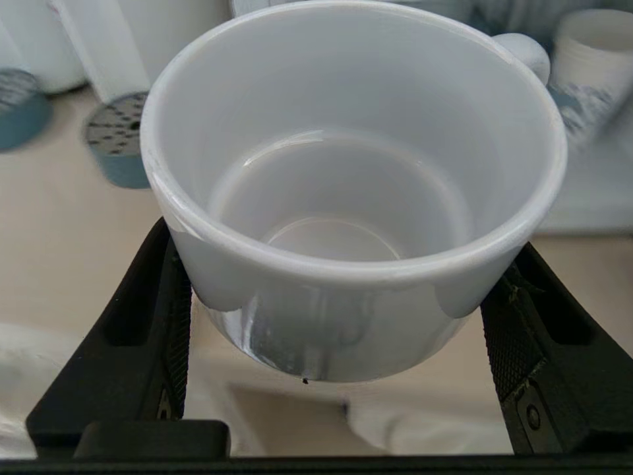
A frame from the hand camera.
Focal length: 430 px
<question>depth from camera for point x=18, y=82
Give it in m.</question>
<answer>0.576 metres</answer>
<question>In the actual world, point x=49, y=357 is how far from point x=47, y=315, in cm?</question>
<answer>6.0 centimetres</answer>
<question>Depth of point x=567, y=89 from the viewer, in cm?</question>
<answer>36.6 centimetres</answer>
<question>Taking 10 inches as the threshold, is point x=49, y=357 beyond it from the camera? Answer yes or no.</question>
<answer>yes</answer>
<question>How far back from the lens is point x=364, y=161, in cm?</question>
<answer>13.2 centimetres</answer>
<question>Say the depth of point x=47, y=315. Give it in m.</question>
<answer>0.396 metres</answer>
